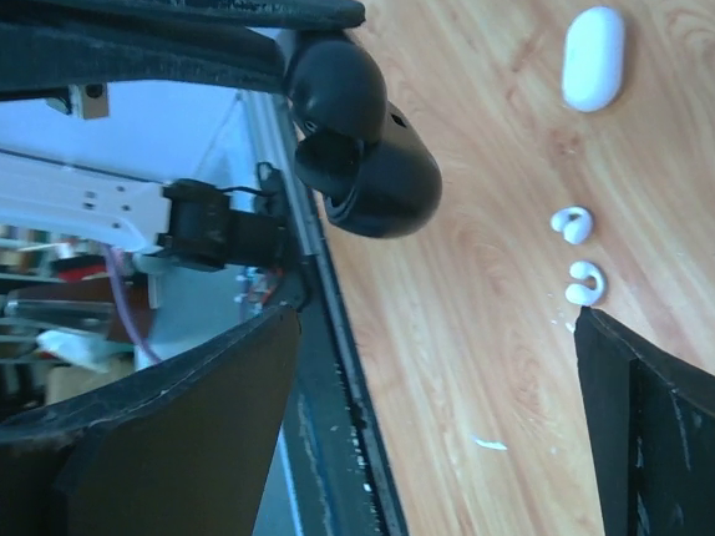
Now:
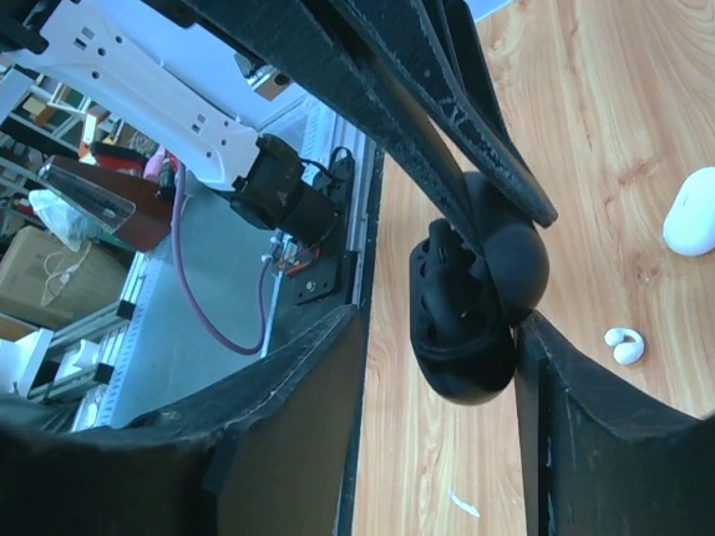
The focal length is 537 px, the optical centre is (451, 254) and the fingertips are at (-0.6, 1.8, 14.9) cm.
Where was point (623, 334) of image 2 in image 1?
[567, 214]
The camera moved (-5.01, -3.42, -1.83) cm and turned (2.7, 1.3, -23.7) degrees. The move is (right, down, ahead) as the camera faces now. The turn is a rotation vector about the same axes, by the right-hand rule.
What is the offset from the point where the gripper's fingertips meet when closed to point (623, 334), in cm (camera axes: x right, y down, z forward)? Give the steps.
In image 1: (567, 214)
Lens distortion: small
With the camera's turn undone = (567, 214) rotated by (-2.7, -1.3, 23.7) degrees = (556, 286)
Disparity in x = 556 - 623 = -67 px
Pixels from centre = 556 - 451 = 105 px
Depth = (focal length * move right - pixels from centre * move ahead) / disparity = (537 * (-5.01) - 105 * (-1.83)) / (-67) = (-2690.37 - (-192.15)) / (-67) = -2498.22 / (-67) = 37.3 cm
Right of the camera = (x - centre x) * depth / focal length = (623 - 451) * 37.3 / 537 = 11.9 cm
Down from the camera = (y - centre y) * depth / focal length = (334 - 254) * 37.3 / 537 = 5.6 cm
Offset = (right, down, depth) - fingertips = (11.9, 5.6, 37.3) - (-0.6, 1.8, 14.9) = (12.5, 3.8, 22.4) cm
Between the fingers? no
